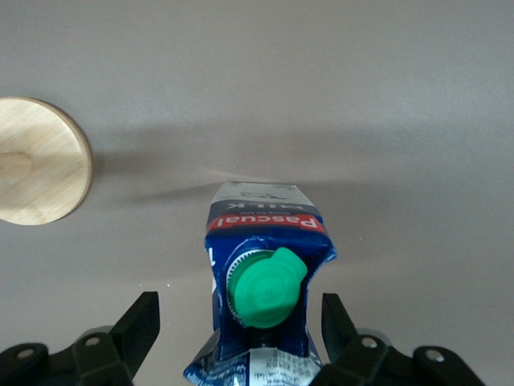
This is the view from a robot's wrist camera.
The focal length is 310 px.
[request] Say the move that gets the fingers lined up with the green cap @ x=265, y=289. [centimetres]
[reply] right: 1.3 cm; up: 2.7 cm
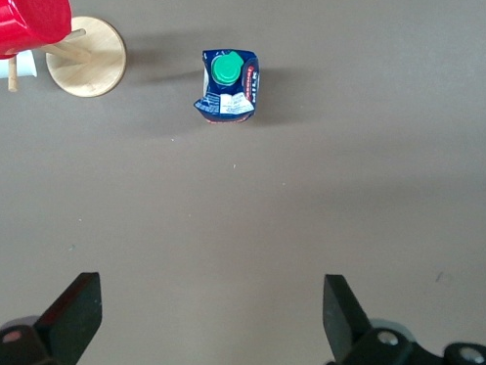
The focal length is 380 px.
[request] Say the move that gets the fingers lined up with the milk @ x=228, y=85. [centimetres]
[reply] right: 0.2 cm; up: 11.4 cm
